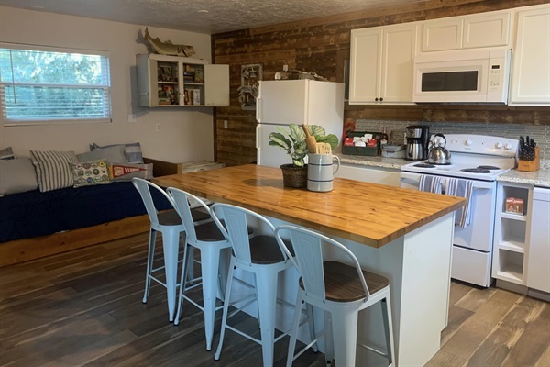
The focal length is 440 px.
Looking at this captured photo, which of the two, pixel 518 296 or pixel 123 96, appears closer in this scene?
pixel 518 296

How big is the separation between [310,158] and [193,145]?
396 cm

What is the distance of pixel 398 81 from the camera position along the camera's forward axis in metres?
4.06

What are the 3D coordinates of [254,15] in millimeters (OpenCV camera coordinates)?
(-220, -1796, 4715)

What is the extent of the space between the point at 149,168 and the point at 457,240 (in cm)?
332

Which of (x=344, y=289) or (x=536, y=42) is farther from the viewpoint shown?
(x=536, y=42)

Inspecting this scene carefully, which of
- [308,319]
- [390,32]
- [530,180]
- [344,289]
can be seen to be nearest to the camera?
[344,289]

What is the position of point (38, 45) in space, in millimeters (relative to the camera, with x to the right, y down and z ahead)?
(-2468, -1442, 4617)

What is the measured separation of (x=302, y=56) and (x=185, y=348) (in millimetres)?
3636

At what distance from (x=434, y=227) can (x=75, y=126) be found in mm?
4218

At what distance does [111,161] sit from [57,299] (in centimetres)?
214

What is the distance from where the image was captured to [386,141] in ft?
14.7

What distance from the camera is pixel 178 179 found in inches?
113

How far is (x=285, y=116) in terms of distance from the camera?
4551mm

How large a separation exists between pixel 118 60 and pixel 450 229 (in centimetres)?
436

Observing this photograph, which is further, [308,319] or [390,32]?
[390,32]

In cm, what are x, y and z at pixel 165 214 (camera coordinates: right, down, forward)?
(-74, 21, 299)

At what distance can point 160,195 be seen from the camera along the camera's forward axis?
481 cm

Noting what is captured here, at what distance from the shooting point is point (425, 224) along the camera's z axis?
6.61 ft

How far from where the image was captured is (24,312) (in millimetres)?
2975

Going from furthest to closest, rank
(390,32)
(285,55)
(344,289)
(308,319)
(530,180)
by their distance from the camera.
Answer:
1. (285,55)
2. (390,32)
3. (530,180)
4. (308,319)
5. (344,289)

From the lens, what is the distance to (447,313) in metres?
2.68

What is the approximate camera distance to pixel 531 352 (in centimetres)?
252
